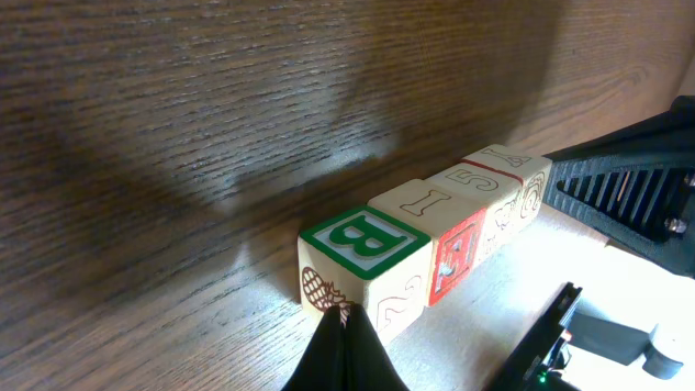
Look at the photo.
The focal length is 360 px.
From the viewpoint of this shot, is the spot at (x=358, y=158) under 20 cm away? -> Yes.
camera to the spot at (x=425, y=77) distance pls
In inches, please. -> About 4.9 in.
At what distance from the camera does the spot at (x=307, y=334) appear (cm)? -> About 13.0 cm.
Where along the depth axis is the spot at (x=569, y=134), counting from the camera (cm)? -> About 26.4 cm.
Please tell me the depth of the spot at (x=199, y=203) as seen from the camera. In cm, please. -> About 8.4 cm.
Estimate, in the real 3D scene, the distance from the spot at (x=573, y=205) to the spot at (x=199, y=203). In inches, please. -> About 6.6 in.
